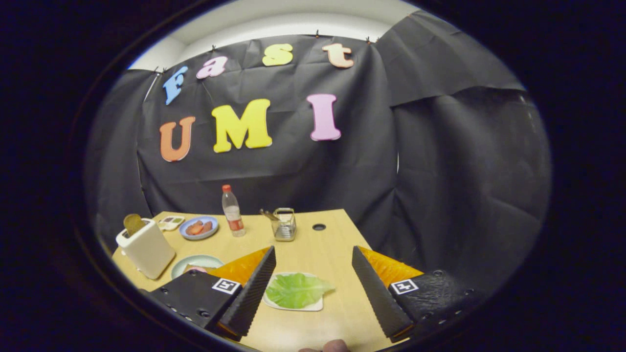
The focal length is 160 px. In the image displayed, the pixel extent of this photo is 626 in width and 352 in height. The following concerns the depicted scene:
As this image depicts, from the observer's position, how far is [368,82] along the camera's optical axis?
0.745 metres

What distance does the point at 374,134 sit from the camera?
31.82 inches

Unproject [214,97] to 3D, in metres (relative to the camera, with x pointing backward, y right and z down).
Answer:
(-0.678, -0.635, -0.574)

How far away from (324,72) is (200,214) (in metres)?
1.218

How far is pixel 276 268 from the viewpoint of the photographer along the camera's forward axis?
0.371 meters

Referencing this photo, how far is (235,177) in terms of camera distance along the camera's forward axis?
0.807 metres

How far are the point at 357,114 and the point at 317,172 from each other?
1.457 feet

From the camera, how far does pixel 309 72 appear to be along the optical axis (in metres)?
0.731

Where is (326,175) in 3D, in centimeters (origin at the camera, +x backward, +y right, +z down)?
(-88.6, 5.2, -2.2)

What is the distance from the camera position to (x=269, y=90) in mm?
734

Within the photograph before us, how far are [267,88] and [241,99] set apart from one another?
0.171 metres

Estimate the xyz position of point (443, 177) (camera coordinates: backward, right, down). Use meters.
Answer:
(-0.510, 0.534, -0.005)

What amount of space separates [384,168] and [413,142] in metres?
0.253

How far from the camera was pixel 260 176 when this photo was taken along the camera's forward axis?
82.7cm

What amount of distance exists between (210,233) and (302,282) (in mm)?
464

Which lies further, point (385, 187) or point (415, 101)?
point (385, 187)

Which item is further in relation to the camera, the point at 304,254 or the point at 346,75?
the point at 346,75

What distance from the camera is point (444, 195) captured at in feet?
1.663

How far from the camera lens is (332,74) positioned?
74.0 cm

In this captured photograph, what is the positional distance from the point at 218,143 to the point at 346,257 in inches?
35.89

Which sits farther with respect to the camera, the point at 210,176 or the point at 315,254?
the point at 210,176

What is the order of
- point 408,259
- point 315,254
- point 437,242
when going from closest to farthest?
1. point 315,254
2. point 437,242
3. point 408,259

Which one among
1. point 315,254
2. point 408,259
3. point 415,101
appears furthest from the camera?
point 408,259
